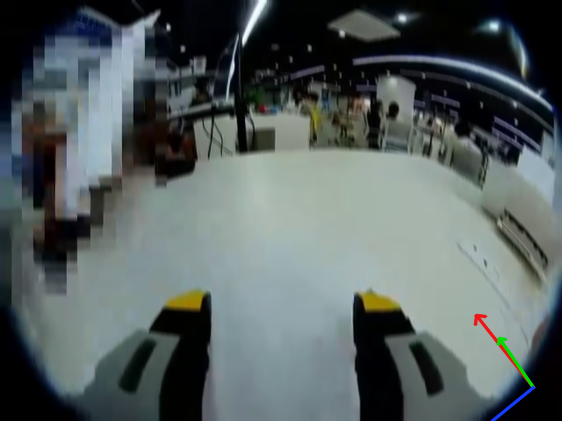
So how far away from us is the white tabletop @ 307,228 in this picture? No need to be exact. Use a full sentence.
From the lens, the white tabletop @ 307,228 is about 22 centimetres away.

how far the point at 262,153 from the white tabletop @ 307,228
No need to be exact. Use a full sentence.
The distance separating the point at 262,153 and the white tabletop @ 307,228 is roughly 33 centimetres.

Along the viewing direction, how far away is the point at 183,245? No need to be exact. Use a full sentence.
In this image, the depth of the point at 183,245 is roughly 19 centimetres.

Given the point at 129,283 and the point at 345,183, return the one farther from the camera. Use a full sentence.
Between the point at 129,283 and the point at 345,183, the more distant from the lens is the point at 345,183.

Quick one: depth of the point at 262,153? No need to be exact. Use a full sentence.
Seen from the camera, the point at 262,153 lies at a depth of 48 centimetres.

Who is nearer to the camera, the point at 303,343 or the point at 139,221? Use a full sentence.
Looking at the point at 303,343 and the point at 139,221, what sits nearer the lens is the point at 303,343.

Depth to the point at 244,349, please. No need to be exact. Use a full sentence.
The range from the camera to the point at 244,349 is 10 centimetres.

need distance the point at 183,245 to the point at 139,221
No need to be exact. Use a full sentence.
Between the point at 183,245 and the point at 139,221, the distance is 11 centimetres.

